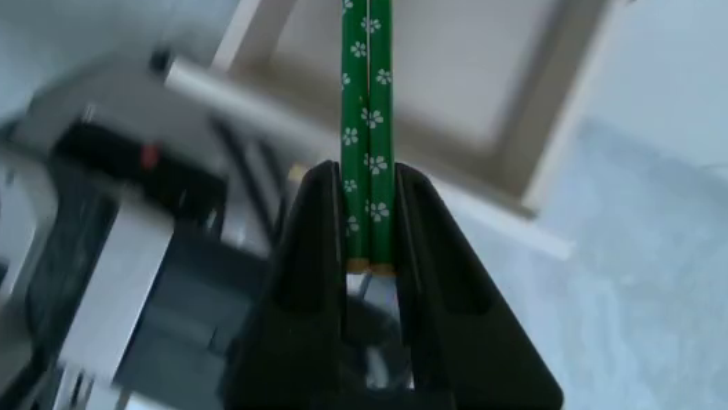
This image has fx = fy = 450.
Depth reading at pixel (x=599, y=158)? Measure in millimetres.

Looks like 986 mm.

nearer the camera? pixel (x=3, y=58) or pixel (x=492, y=94)

pixel (x=492, y=94)

What distance is pixel (x=524, y=60) from the camera at? Measure in millimetres.

I'd say 595 mm.

